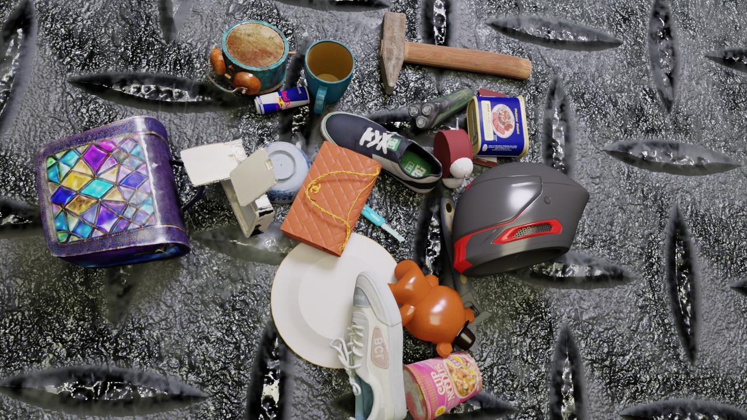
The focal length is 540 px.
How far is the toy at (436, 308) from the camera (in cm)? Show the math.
Edge pixels: (388, 284), (471, 346)
True size: about 16.8 cm
Apparent size = sqrt((471 - 388)^2 + (346 - 284)^2) = 104 px
Distance from the camera = focal length * true size / apparent size = 540 * 16.8 / 104 = 87.2 cm
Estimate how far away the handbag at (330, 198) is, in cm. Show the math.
Edge pixels: (353, 151), (309, 245)
True size: about 17.4 cm
Apparent size = sqrt((353 - 309)^2 + (245 - 151)^2) = 104 px
Distance from the camera = focal length * true size / apparent size = 540 * 17.4 / 104 = 90.3 cm
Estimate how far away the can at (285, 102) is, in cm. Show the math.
Edge pixels: (255, 106), (308, 94)
True size: about 9.7 cm
Apparent size = sqrt((308 - 255)^2 + (106 - 94)^2) = 54 px
Distance from the camera = focal length * true size / apparent size = 540 * 9.7 / 54 = 97.0 cm
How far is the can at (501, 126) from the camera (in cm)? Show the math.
Edge pixels: (466, 130), (527, 130)
True size: about 11.2 cm
Apparent size = 527 - 466 = 61 px
Distance from the camera = focal length * true size / apparent size = 540 * 11.2 / 61 = 99.1 cm
